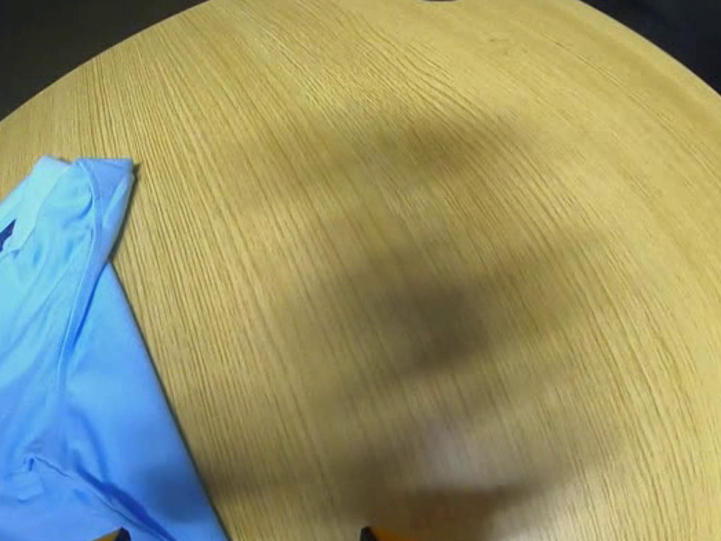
Q1. distance camera pixel (377,537)
Roughly is fine. Say it as you would aloud.
A1. one hundred nineteen millimetres

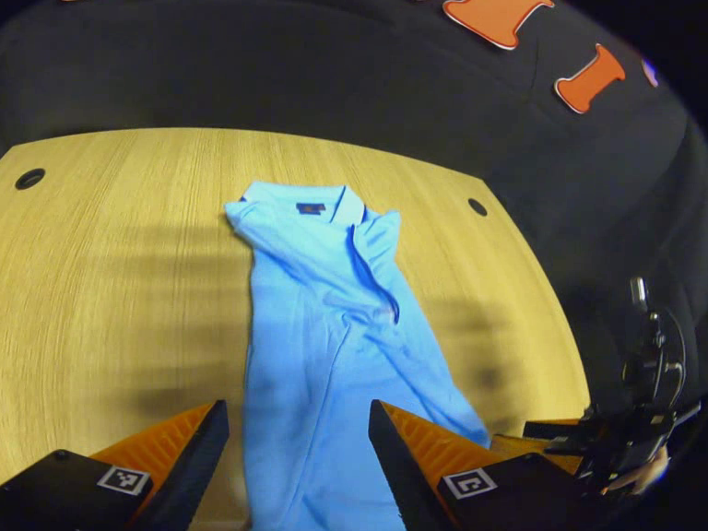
Q2. distance camera pixel (155,312)
Roughly is fine. Say it as you would aloud.
A2. two hundred thirty-four millimetres

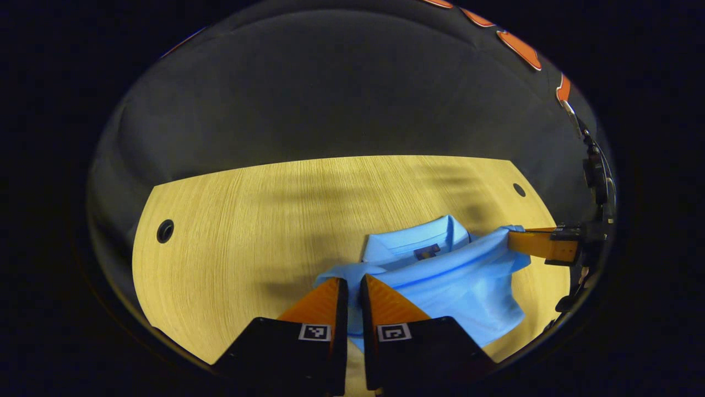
Q3. distance camera pixel (414,160)
Roughly is fine. Say it as you would aloud.
A3. three hundred eighty-six millimetres

